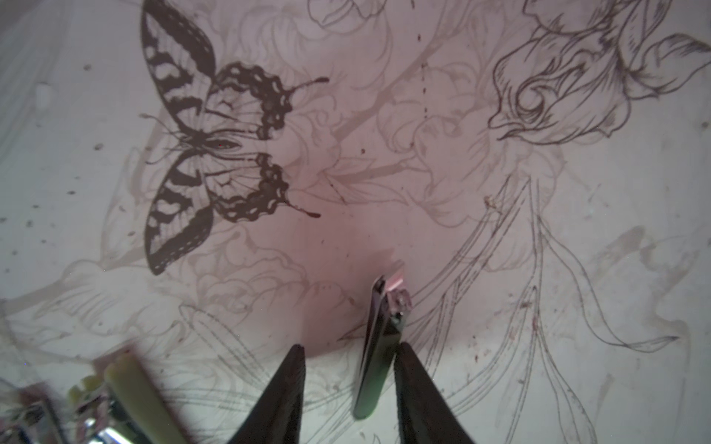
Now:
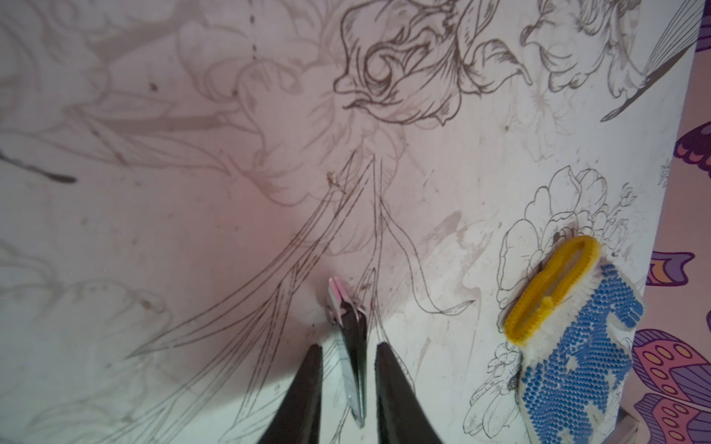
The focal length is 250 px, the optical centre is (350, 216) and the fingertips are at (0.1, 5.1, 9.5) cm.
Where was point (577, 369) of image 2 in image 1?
out of view
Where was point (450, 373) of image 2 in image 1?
[648, 427]
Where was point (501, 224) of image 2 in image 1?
[708, 241]
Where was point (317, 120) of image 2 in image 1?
[474, 154]
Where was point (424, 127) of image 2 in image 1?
[585, 143]
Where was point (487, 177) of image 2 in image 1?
[681, 185]
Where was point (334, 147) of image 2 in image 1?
[490, 174]
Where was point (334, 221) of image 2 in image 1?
[492, 240]
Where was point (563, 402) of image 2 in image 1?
out of view
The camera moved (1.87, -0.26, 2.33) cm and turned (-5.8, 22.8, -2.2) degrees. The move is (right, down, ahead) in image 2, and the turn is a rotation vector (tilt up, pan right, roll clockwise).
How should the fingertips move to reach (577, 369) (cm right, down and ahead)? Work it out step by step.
Match in image 1: out of view, so can't triangulate
Estimated depth ~ 18.8 cm
Right of the camera ~ 17.2 cm
Down from the camera ~ 10.8 cm
From the fingertips = (right, down, depth) - fingertips = (17.2, 10.8, 18.8) - (0.1, 5.1, 9.5) = (17.1, 5.7, 9.3) cm
Between the fingers? no
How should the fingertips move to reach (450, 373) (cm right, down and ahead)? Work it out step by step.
Match in image 1: (648, 427)
Lens distortion: small
Without the rotation = (648, 427) rotated by (5.8, -22.8, 2.2) degrees = (464, 345)
Parallax in y = 345 - 373 = -28 px
Pixels from centre = 345 - 216 = 129 px
Depth = (focal length * move down - pixels from centre * move ahead) / parallax = (250 * (-0.26) - 129 * 2.33) / (-28) = (-65 - 300.57) / (-28) = -365.57 / (-28) = 13.1 cm
Right of the camera ~ 5.3 cm
Down from the camera ~ 7.7 cm
From the fingertips = (right, down, depth) - fingertips = (5.3, 7.7, 13.1) - (0.1, 5.1, 9.5) = (5.2, 2.6, 3.6) cm
Between the fingers? no
